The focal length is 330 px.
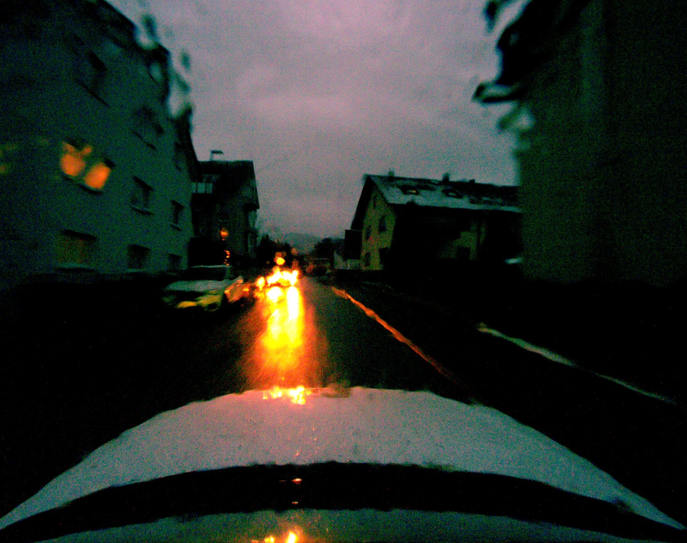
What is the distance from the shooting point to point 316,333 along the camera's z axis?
7.59 metres

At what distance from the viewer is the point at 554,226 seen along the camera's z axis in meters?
7.59

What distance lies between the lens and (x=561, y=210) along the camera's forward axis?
7328mm

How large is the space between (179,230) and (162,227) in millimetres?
2019

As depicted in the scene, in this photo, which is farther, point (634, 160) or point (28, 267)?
point (28, 267)

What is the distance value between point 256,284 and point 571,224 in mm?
13273

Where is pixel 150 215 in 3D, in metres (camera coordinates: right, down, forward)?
(-8.17, -2.33, 13.33)

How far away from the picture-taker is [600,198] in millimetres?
6089

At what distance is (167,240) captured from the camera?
14968mm

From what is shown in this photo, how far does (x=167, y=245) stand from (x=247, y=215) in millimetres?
24913

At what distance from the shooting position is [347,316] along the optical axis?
1025 cm

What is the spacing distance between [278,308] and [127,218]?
21.2 feet

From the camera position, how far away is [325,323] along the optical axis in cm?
904

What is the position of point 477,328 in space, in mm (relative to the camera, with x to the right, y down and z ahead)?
(3090, 1316, 7910)

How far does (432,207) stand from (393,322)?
22243 millimetres

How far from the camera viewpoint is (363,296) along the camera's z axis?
16.4 meters

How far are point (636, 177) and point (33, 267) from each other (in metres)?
12.6

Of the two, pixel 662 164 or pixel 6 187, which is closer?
pixel 662 164

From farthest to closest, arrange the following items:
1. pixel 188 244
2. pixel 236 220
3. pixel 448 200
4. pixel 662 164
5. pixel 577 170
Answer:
pixel 236 220, pixel 448 200, pixel 188 244, pixel 577 170, pixel 662 164

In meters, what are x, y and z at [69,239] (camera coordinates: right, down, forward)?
(-7.98, -0.90, 9.01)

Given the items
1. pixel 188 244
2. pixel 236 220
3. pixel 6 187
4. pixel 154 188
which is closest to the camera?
pixel 6 187

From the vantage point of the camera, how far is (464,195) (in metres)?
31.6

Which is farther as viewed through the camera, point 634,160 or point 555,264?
point 555,264
